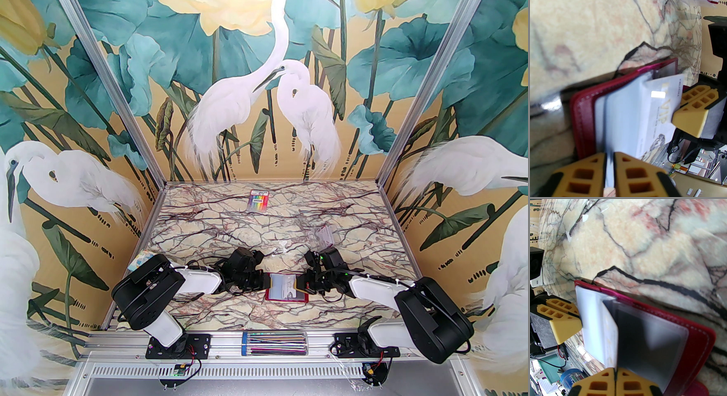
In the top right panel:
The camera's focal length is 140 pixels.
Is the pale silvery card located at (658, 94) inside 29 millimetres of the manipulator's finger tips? No
